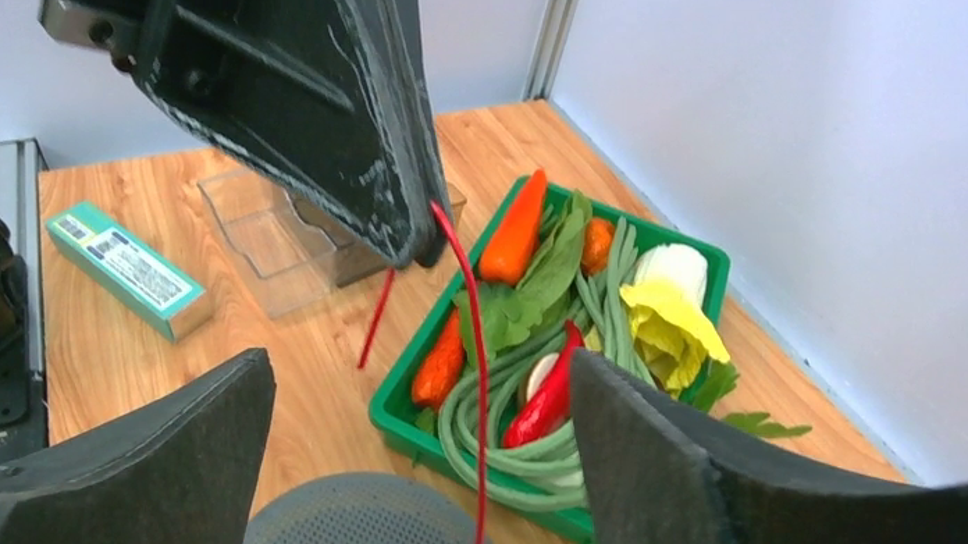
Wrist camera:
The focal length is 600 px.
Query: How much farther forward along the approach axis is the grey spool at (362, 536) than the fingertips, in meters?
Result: 0.050 meters
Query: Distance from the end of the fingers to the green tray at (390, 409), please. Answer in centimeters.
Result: 34.8 centimeters
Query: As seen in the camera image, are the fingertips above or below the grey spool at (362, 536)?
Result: above
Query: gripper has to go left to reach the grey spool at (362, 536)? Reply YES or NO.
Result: YES
